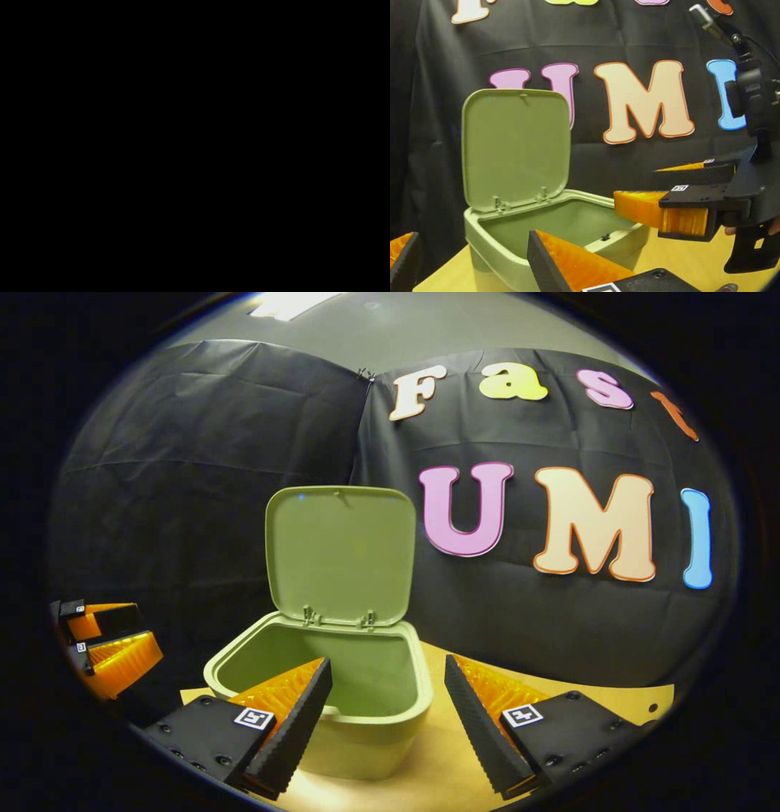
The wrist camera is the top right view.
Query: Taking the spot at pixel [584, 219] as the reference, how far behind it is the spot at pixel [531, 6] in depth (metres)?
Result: I'd say 0.315 m.
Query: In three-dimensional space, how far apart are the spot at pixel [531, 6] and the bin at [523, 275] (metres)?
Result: 0.916 m or so.
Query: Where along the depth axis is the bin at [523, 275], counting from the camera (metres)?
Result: I'd estimate 0.186 m.
